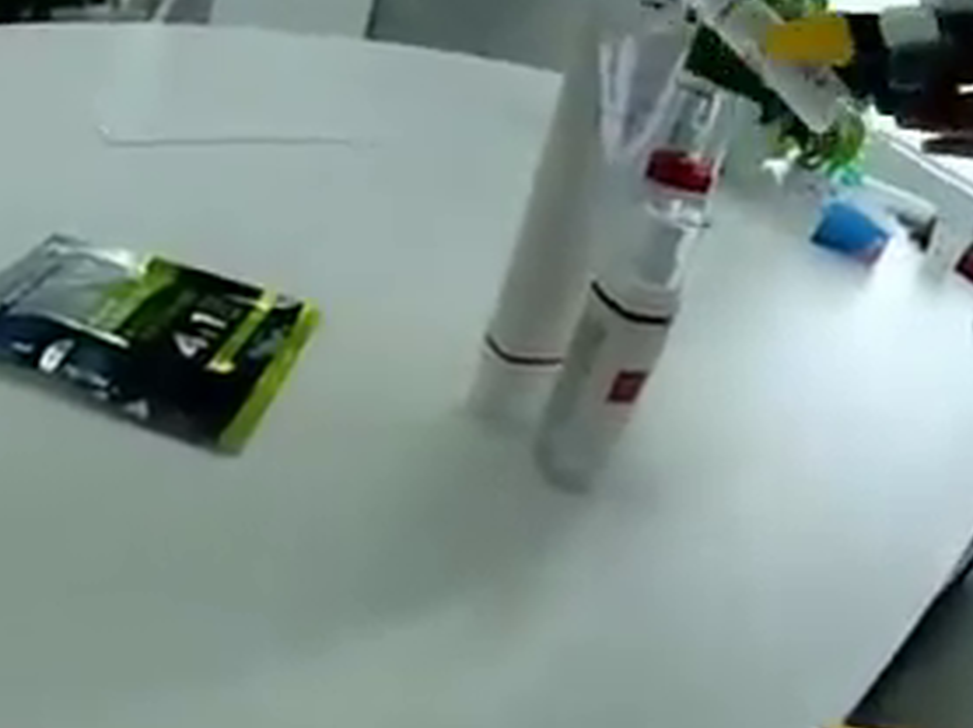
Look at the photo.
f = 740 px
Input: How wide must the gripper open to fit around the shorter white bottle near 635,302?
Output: 0.031 m
